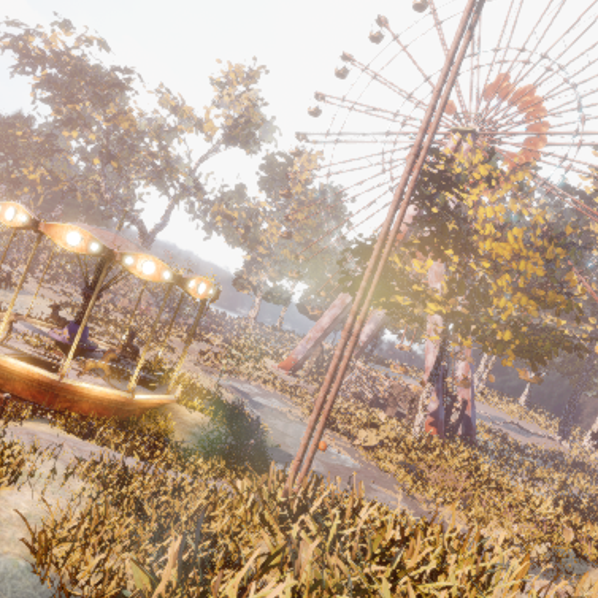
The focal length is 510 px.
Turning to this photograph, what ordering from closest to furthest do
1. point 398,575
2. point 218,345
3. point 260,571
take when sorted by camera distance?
point 260,571, point 398,575, point 218,345

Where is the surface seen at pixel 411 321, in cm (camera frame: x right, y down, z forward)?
(759, 146, 3655)

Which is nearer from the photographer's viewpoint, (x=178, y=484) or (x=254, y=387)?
(x=178, y=484)

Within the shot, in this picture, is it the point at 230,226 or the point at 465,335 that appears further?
the point at 230,226

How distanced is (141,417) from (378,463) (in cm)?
1580

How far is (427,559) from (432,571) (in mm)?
625

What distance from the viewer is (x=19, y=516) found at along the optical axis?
6.39 metres

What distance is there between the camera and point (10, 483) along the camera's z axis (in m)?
6.86

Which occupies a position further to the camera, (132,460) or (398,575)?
(132,460)

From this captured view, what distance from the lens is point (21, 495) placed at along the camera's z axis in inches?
271

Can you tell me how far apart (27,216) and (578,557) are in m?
21.3

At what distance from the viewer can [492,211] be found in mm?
31026

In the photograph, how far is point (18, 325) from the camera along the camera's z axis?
1695cm

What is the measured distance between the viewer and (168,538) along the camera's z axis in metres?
7.06

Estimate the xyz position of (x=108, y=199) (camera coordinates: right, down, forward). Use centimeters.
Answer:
(-2393, -1251, 6052)

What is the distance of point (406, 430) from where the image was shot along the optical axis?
38.0 meters

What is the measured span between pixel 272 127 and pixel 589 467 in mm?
55599

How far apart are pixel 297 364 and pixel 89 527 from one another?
141ft

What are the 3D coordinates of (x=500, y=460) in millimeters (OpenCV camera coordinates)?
(14779, 12013, 40665)

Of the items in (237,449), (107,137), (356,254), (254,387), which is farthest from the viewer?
(107,137)

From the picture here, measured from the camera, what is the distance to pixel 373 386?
48.3 metres

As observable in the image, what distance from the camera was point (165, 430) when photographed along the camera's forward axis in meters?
14.8

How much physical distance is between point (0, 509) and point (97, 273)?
35.6ft
